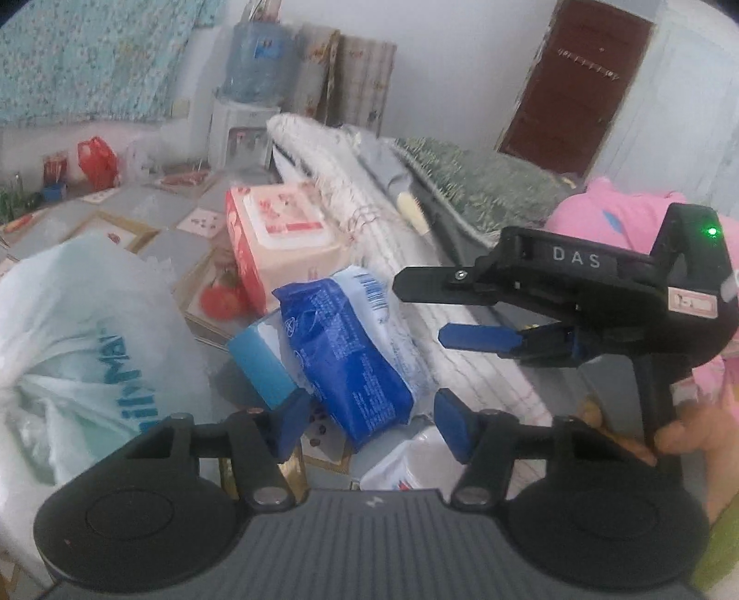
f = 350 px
pixel [172, 447] distance to camera = 8 cm
range to pixel [225, 452] = 9 cm
depth to pixel [265, 275] = 28 cm
